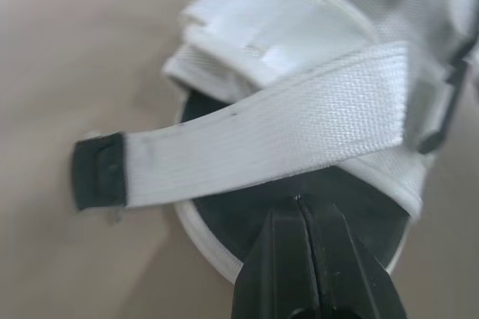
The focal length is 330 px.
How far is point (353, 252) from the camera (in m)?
0.065
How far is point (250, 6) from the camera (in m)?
0.112
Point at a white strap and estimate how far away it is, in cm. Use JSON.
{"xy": [339, 111], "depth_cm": 8.9}
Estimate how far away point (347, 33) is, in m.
0.114
